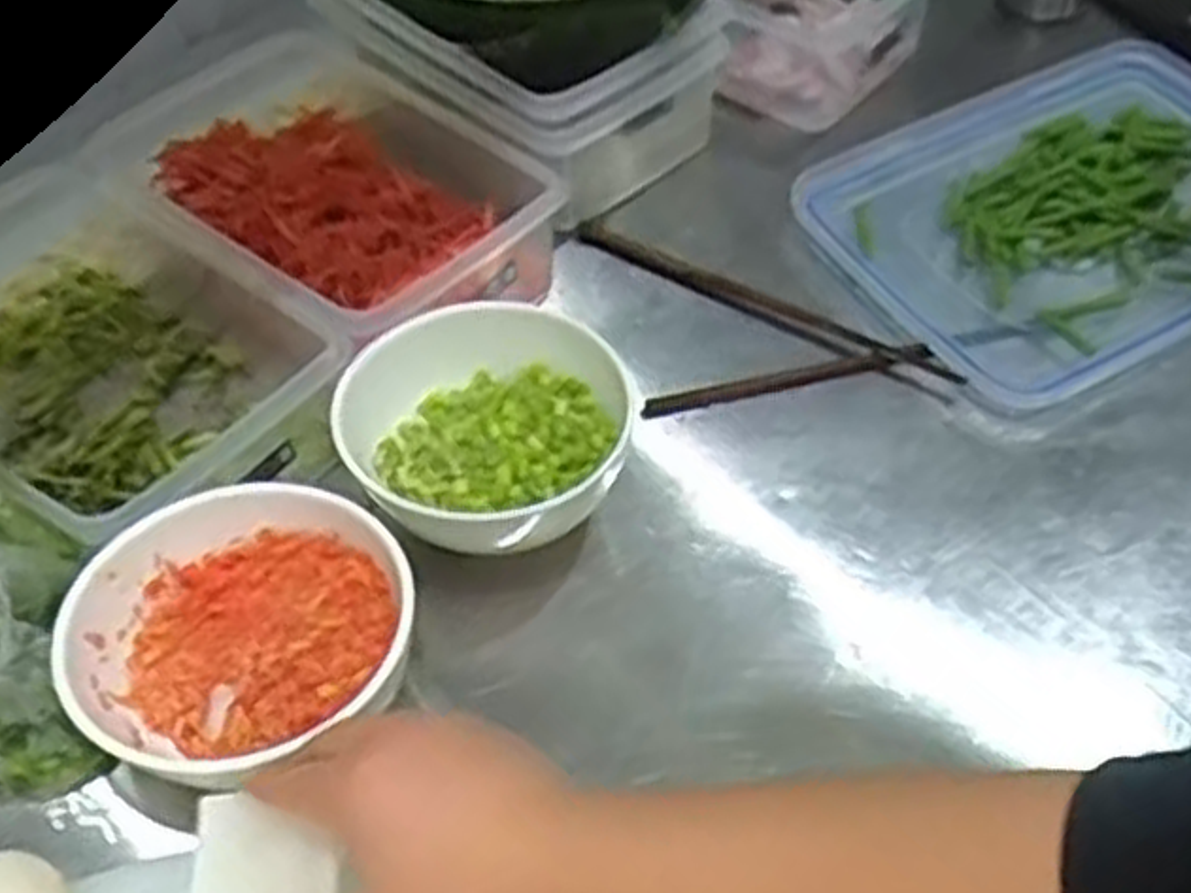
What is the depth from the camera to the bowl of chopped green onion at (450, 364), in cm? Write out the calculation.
Opposite edges: (329, 418), (639, 418)
Actual size across the line of sight ≈ 14.9 cm
Apparent size = 639 - 329 = 310 px
Focal length ≈ 1260 px
Depth = focal length · actual size / apparent size = 1260 · 14.9 / 310 = 60.6 cm
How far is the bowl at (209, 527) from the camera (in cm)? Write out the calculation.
Opposite edges: (51, 637), (410, 637)
Actual size across the line of sight ≈ 15.1 cm
Apparent size = 410 - 51 = 359 px
Depth = focal length · actual size / apparent size = 1260 · 15.1 / 359 = 53.0 cm
